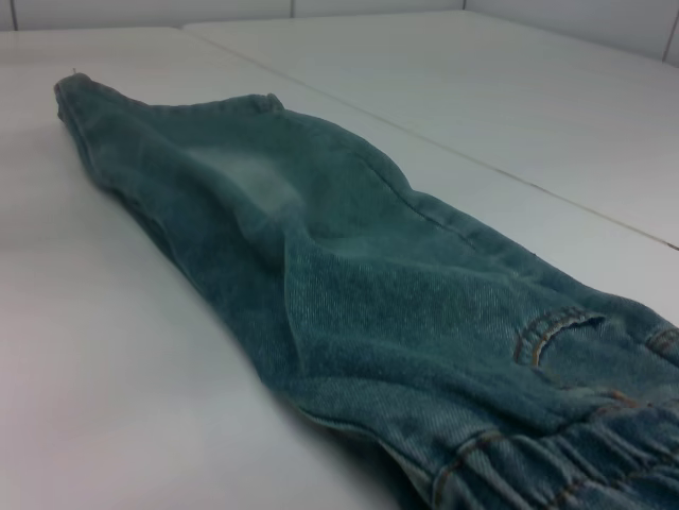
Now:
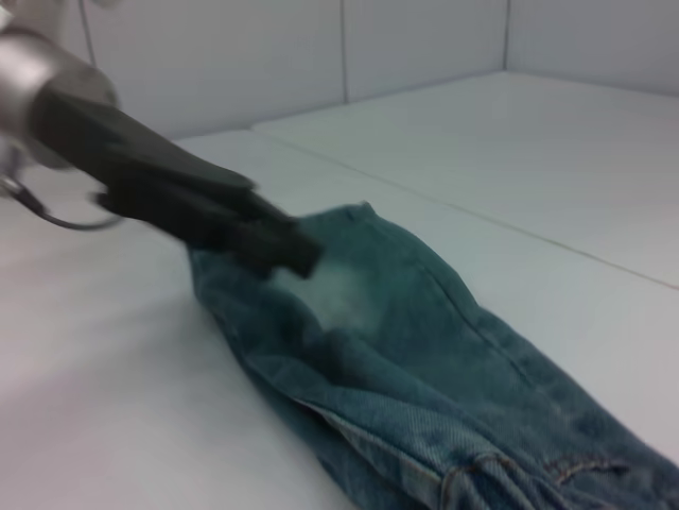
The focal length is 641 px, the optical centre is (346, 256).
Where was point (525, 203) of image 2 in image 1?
[475, 134]
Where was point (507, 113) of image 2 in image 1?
[463, 49]
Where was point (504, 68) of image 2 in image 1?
[464, 7]
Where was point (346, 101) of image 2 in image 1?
[292, 15]
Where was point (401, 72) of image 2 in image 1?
out of view
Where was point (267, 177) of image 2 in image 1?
[191, 77]
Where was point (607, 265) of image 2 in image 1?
[557, 201]
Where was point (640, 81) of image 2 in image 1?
[600, 35]
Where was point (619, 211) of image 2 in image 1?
[572, 152]
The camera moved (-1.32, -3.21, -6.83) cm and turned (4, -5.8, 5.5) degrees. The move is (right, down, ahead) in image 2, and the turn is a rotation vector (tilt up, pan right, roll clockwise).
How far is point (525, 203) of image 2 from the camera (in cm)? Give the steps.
Same point in image 1: (475, 134)
Lens distortion: small
With the camera's turn undone = (475, 134) rotated by (-4, 5.8, -5.5) degrees = (532, 162)
Disparity in y = 162 - 203 = -41 px
Pixels from centre = 162 - 256 = -94 px
Depth = (focal length × move down - pixels from centre × move ahead) / disparity = (641 × (-3.21) - (-94) × (-6.83)) / (-41) = (-2057.61 - 642.02) / (-41) = -2699.63 / (-41) = 65.8 cm
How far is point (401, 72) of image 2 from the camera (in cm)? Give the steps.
Same point in image 1: out of view, so can't triangulate
Estimated depth ≈ 114.2 cm
